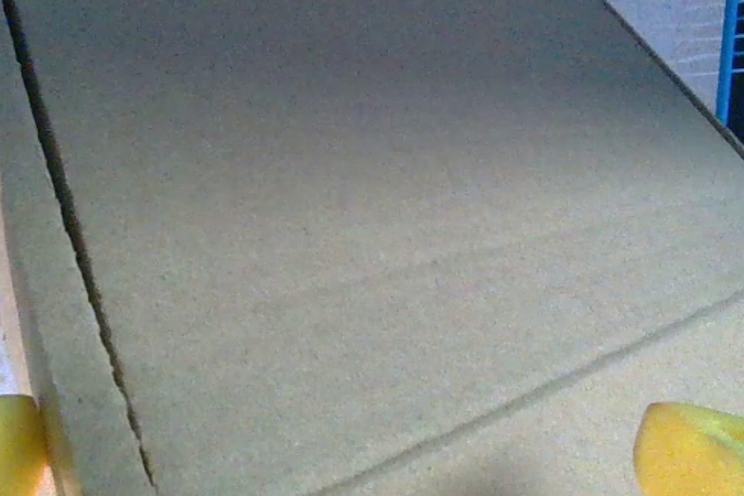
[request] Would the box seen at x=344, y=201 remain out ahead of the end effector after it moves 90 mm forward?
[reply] no
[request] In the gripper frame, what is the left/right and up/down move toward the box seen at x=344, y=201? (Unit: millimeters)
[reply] right: 1 mm / up: 16 mm
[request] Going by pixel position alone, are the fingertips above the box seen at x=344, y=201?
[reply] no
